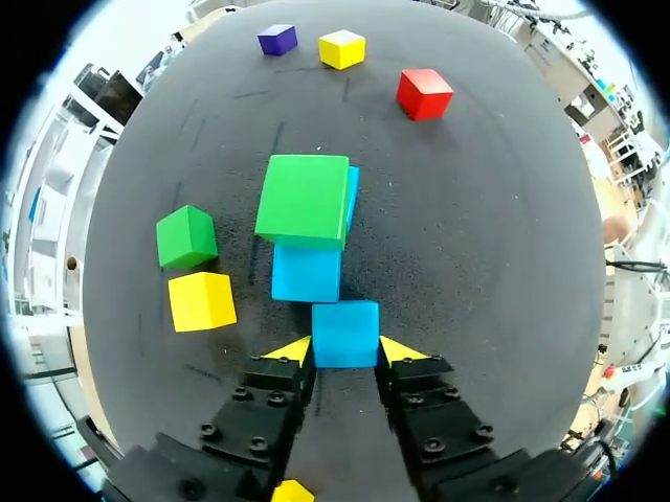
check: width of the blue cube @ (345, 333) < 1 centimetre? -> No
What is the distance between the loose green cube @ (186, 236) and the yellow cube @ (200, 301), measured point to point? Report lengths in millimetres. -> 37 millimetres
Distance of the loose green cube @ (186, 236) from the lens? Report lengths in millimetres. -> 100 millimetres
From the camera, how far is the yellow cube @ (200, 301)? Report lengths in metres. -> 0.096 metres
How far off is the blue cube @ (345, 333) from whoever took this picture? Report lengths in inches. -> 3.8 inches
